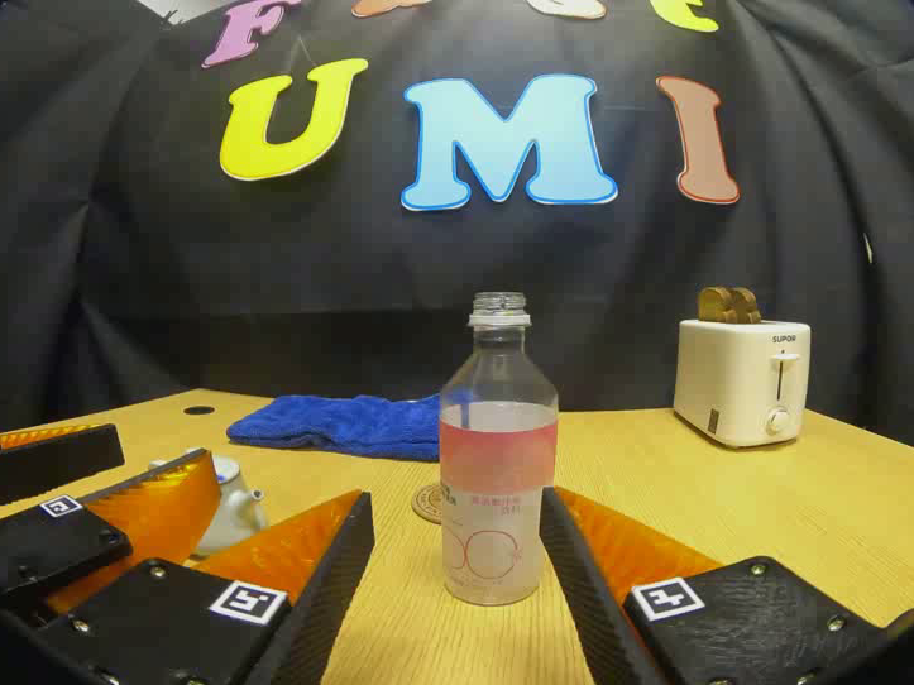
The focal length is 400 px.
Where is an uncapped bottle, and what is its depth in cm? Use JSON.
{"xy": [498, 464], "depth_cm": 16.1}
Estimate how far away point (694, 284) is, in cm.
58.1
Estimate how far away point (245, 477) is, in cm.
35.0
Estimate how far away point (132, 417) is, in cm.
51.8
